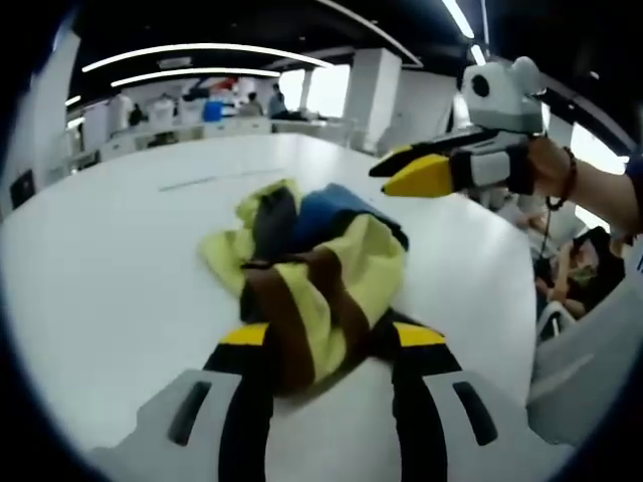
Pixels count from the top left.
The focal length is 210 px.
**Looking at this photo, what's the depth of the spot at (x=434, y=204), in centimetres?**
44.0 centimetres

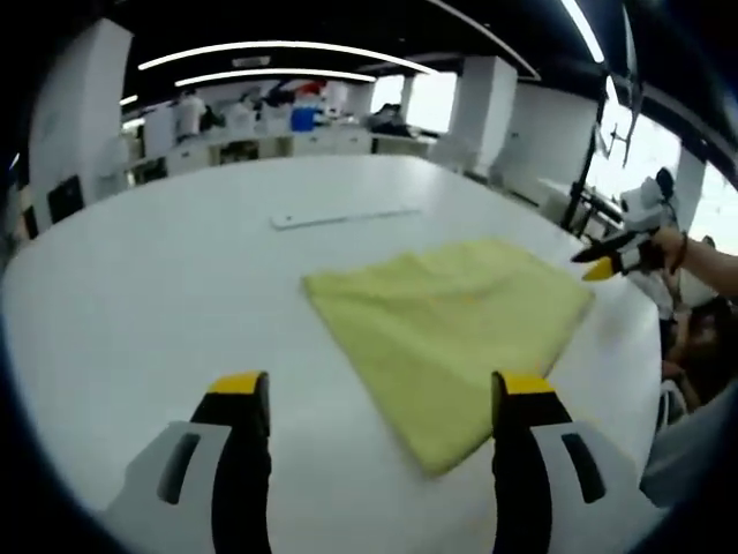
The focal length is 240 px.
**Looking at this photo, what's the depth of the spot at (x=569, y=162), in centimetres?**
296.1 centimetres

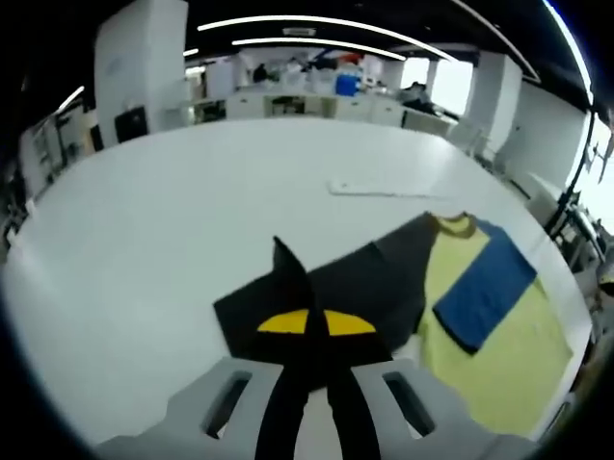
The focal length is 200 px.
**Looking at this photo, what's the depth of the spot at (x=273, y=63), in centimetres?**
434.1 centimetres

